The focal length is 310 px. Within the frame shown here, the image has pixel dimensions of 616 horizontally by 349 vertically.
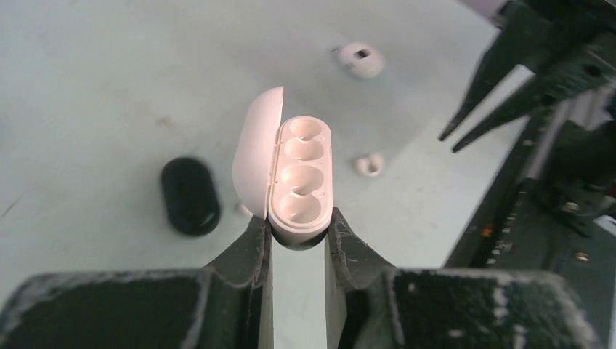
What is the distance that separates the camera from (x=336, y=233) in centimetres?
10.5

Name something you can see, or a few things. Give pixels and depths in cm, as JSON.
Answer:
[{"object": "white charging case", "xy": [300, 177], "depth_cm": 12.1}, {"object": "counter", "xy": [86, 87], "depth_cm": 27.8}]

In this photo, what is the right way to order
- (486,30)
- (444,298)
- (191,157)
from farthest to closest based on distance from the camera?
1. (486,30)
2. (191,157)
3. (444,298)

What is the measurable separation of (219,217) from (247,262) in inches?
6.31

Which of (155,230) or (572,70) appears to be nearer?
(572,70)

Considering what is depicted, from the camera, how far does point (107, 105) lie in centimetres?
27.3

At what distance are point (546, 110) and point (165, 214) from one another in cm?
55.7

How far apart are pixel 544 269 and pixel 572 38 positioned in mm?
232

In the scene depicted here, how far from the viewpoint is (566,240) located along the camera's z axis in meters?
0.329

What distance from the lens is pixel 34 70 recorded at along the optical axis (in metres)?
0.273

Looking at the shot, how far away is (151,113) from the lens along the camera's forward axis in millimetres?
282

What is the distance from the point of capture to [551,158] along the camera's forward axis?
394 millimetres

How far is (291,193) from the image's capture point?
0.373 ft

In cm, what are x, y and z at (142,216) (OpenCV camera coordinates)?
(-12.5, 3.1, 23.2)

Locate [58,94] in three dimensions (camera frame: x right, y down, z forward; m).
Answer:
(-0.217, -0.070, 0.267)

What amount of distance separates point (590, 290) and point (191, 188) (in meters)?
0.380

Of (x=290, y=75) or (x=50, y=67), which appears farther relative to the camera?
(x=290, y=75)

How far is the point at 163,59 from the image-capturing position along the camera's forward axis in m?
0.320
